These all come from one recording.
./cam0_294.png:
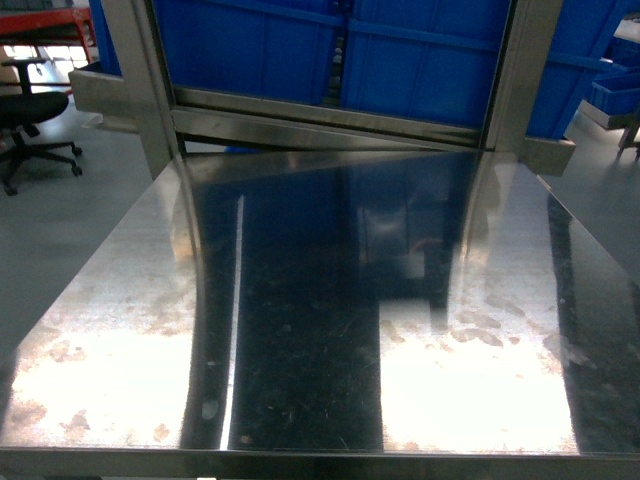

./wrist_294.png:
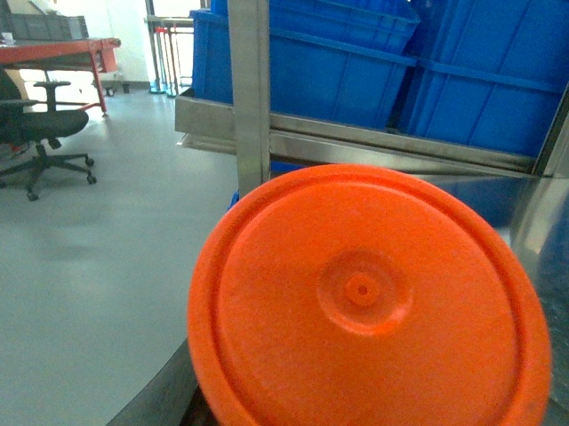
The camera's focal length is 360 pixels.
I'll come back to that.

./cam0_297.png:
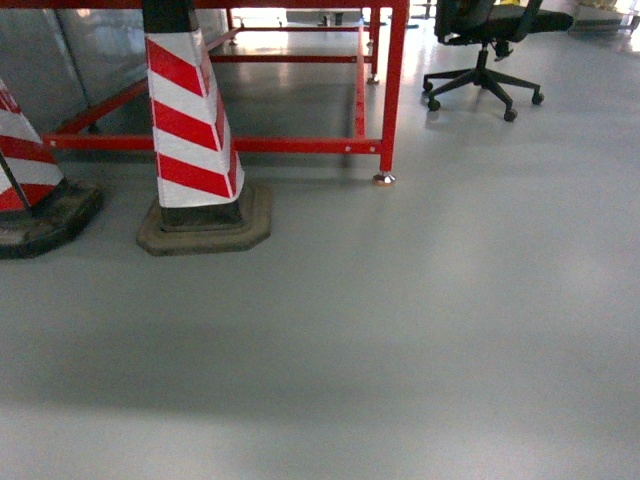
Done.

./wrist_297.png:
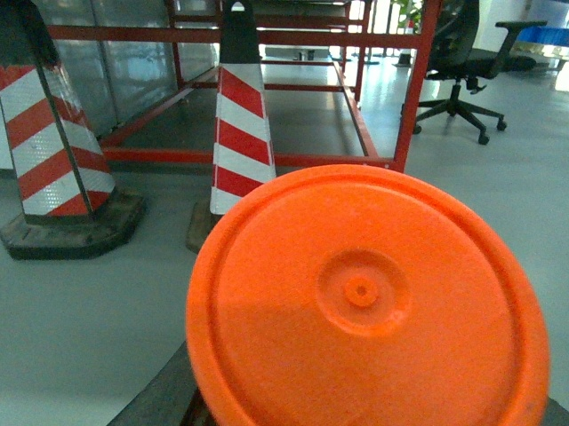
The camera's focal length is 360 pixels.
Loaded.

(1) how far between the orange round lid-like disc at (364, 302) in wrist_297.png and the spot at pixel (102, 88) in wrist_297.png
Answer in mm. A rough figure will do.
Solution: I'd say 1951 mm.
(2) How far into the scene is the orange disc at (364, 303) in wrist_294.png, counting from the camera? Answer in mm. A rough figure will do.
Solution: About 69 mm.
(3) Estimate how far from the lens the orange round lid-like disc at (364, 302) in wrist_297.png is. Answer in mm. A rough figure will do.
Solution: The camera is 69 mm from the orange round lid-like disc at (364, 302) in wrist_297.png.
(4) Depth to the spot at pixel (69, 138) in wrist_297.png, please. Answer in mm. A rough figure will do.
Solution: It's roughly 974 mm from the lens.
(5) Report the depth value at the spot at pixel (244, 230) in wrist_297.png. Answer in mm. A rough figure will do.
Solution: It's roughly 67 mm from the lens.
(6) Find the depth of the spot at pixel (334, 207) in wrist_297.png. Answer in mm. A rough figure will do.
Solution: Roughly 68 mm.
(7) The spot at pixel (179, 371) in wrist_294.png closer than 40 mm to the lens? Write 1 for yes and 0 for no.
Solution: 0
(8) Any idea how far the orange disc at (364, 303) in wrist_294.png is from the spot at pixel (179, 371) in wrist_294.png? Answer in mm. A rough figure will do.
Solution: The distance is about 40 mm.
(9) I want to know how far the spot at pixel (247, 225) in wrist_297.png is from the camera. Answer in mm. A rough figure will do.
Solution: 67 mm.
